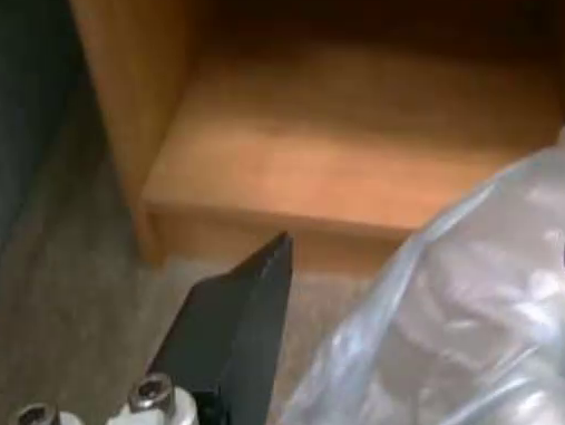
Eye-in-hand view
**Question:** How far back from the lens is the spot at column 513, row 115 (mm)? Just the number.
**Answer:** 501

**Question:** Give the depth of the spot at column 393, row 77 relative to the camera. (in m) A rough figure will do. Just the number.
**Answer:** 0.54

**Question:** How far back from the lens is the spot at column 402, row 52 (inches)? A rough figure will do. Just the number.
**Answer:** 22

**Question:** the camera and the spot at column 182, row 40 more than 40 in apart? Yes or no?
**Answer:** no

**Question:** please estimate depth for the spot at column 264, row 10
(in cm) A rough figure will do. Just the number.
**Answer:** 61

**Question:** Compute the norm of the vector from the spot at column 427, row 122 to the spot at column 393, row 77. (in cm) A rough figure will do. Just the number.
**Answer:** 6

